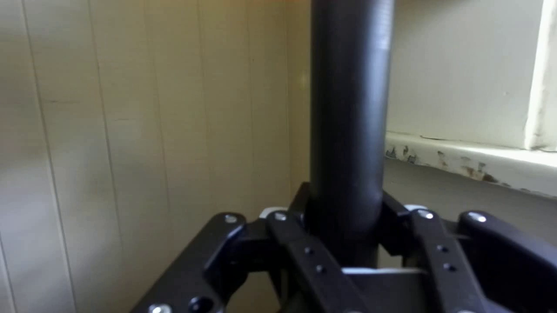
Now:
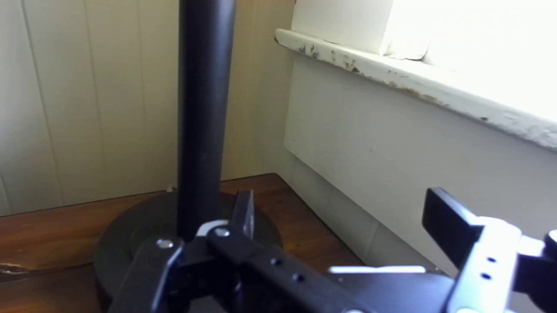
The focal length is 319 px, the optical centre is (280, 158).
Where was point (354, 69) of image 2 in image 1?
[486, 178]
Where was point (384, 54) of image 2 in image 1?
[533, 146]
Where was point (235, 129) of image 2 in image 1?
hidden
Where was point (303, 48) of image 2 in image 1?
[391, 150]
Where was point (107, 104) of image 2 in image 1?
[180, 227]
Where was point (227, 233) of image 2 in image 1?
on the gripper
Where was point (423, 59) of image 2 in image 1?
out of view
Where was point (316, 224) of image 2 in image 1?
out of view
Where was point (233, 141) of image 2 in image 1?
hidden
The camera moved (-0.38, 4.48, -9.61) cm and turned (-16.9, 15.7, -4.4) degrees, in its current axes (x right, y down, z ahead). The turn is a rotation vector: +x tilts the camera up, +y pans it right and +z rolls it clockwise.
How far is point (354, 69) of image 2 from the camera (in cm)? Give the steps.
Match in image 1: (486, 178)
Lens distortion: small
With the camera's turn undone = (486, 178) rotated by (16.9, -15.7, 4.4) degrees = (382, 97)
Shift in x = 382 - 354 = 28 px
Pixels from centre = 382 - 280 = 102 px
Depth = (focal length * move right - pixels from centre * move ahead) / shift = (319 * (-0.38) - 102 * (-9.61)) / 28 = (-121.22 - (-980.22)) / 28 = 859 / 28 = 30.7 cm
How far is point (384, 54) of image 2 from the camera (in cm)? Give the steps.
Match in image 1: (533, 146)
Lens distortion: small
With the camera's turn undone = (533, 146) rotated by (16.9, -15.7, 4.4) degrees = (424, 72)
Shift in x = 424 - 384 = 40 px
Pixels from centre = 424 - 280 = 144 px
Depth = (focal length * move right - pixels from centre * move ahead) / shift = (319 * (-0.38) - 144 * (-9.61)) / 40 = (-121.22 - (-1383.84)) / 40 = 1262.62 / 40 = 31.6 cm
